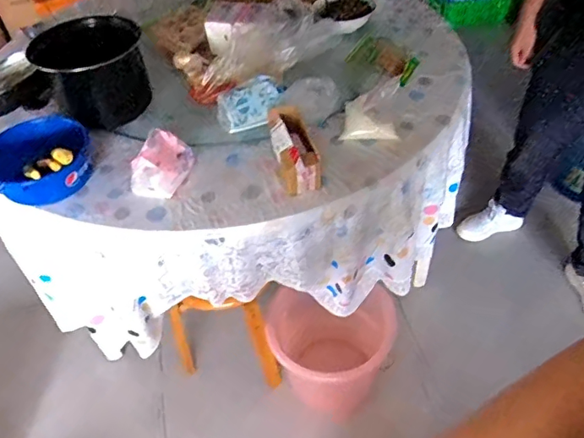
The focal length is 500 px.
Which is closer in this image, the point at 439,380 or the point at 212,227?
the point at 212,227

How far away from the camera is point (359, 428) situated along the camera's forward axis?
119.4 centimetres

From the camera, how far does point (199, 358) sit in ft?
5.08

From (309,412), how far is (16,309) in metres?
0.96

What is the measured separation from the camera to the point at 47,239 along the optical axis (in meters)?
1.06

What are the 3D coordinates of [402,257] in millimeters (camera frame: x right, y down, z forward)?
(262, 91, 1176)

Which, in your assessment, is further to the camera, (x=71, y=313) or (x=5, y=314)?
(x=5, y=314)

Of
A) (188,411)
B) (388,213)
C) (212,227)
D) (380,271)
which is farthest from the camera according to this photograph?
(188,411)

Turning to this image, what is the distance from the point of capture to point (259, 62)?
114.2cm

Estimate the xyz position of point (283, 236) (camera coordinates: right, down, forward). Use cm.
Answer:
(-1.6, 3.3, 96.3)

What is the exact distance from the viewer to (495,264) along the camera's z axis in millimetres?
1729

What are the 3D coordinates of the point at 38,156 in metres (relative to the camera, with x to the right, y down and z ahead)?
(-0.495, -0.123, 0.995)

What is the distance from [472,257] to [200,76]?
3.745 feet

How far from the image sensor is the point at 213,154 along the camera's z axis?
106.9 cm

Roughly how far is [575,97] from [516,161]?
1.384ft

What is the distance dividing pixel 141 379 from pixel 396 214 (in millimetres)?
949

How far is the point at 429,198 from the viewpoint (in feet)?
3.83

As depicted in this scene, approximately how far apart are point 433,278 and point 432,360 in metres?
0.61

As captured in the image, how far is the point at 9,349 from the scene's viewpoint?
4.836ft

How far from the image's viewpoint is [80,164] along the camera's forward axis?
993mm

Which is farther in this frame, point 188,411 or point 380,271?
point 188,411

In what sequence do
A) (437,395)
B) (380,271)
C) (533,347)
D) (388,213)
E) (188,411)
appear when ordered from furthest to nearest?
(533,347) > (188,411) > (380,271) > (437,395) > (388,213)

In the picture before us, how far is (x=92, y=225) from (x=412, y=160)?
64.1 cm
